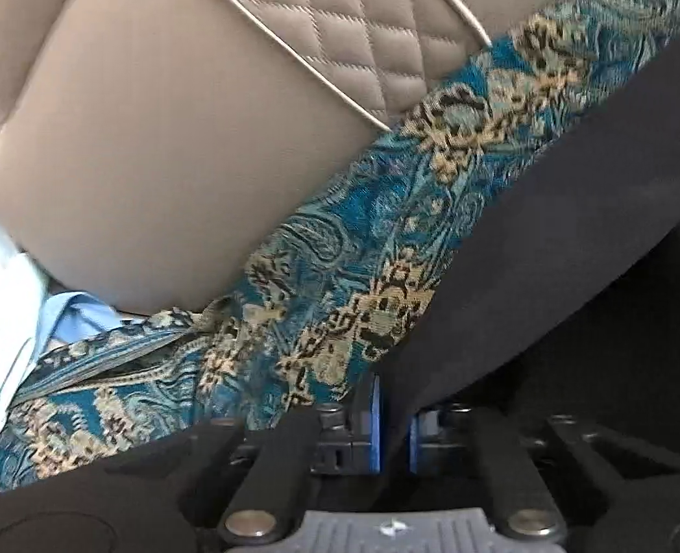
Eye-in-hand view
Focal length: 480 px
At what distance from the camera does pixel (135, 182) appear? Answer in a sentence. -> Its depth is about 30.9cm.
What's the depth of pixel (177, 259) in this frame? Answer in a sentence. -> I'd say 35.5cm.
From this vantage point, how far off is pixel (367, 202)? Tell me briefly. -> Roughly 27.4cm.
Depth estimate for pixel (4, 69), please. Tell me briefly. -> About 28.8cm from the camera.
Camera-to-pixel (230, 30) range? Answer in a sentence. -> Pixel (230, 30) sits about 23.8cm away.
Calculate the distance from pixel (230, 30) to pixel (367, 202). Tell me briefly. -> Just about 12.6cm.
